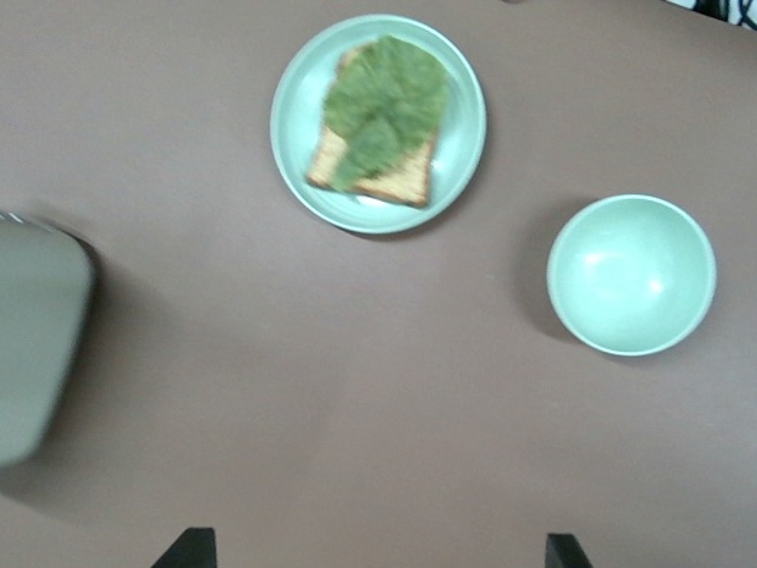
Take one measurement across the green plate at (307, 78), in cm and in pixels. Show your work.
True size ~ 20.1 cm
Edge pixels: (271, 123), (485, 123)
Size in pixels = 485 - 271 = 214 px
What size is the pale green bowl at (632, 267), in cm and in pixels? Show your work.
True size ~ 13.9 cm
Edge pixels: (548, 275), (715, 275)
Size in pixels = 715 - 548 = 167 px
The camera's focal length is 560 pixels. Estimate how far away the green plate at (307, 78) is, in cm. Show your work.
Distance = focal length * true size / size in pixels = 560 * 20.1 / 214 = 52.6 cm
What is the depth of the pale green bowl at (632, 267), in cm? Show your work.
Distance = focal length * true size / size in pixels = 560 * 13.9 / 167 = 46.6 cm
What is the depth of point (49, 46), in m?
0.571
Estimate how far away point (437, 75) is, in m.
0.506
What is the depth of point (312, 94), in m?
0.532
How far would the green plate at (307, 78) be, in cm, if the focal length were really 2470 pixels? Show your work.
Distance = focal length * true size / size in pixels = 2470 * 20.1 / 214 = 232.0 cm
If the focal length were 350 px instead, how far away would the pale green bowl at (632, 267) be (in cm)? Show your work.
Distance = focal length * true size / size in pixels = 350 * 13.9 / 167 = 29.1 cm
